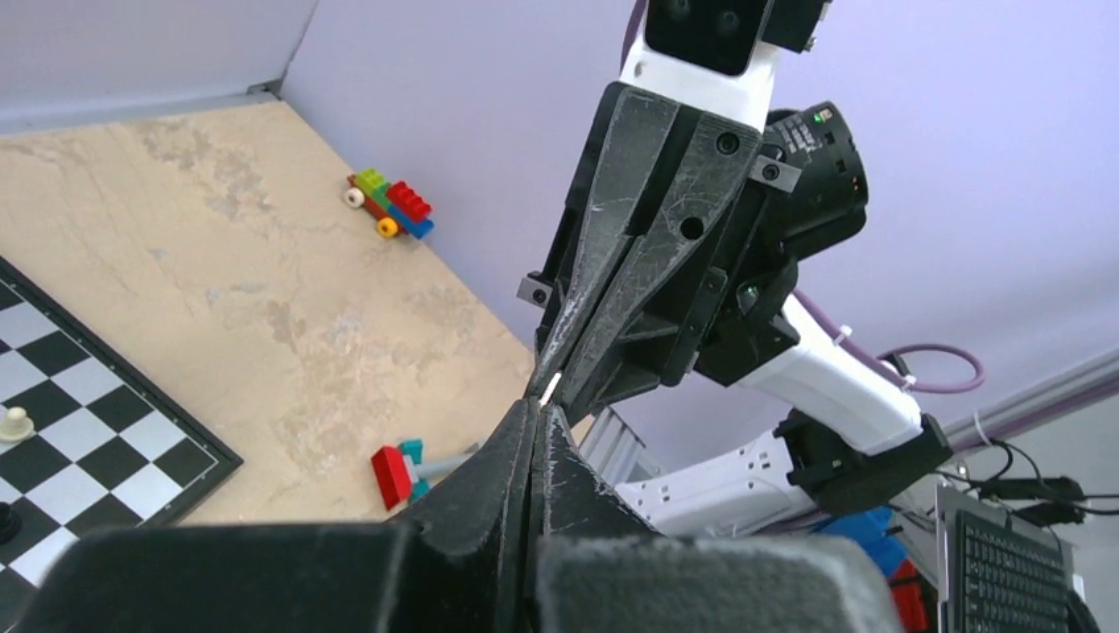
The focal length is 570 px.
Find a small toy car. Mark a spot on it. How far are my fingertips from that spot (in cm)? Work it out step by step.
Where the fingertips would meet: pixel (537, 414), depth ~ 14.8 cm
Small toy car: pixel (385, 198), depth ~ 83.2 cm
Forward = object depth - fingertip depth = 83.2 - 14.8 = 68.4 cm
Right of the fingertips ~ -26.0 cm
Down from the fingertips ~ -20.5 cm
Straight-line distance = sqrt(forward**2 + right**2 + down**2) = sqrt(68.4**2 + (-26.0)**2 + (-20.5)**2) = 76.0 cm
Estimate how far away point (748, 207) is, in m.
0.217
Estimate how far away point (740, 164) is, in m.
0.188
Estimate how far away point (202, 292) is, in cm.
61.9
